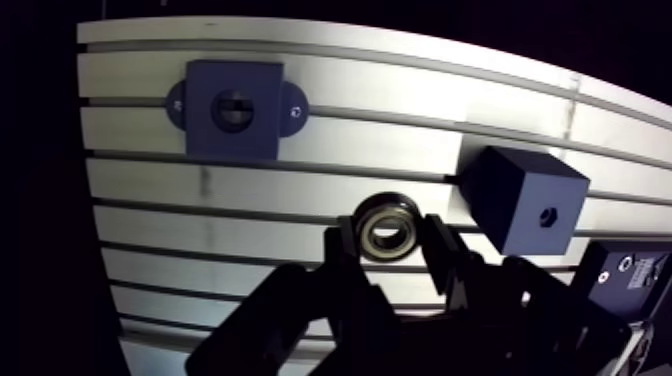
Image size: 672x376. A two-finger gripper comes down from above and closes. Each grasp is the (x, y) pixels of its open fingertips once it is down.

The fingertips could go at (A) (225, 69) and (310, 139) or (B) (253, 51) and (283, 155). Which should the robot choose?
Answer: B

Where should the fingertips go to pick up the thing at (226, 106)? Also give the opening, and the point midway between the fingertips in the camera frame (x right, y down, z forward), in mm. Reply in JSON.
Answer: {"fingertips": [[184, 104], [291, 109]], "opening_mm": 90, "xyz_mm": [-68, -69, 301]}

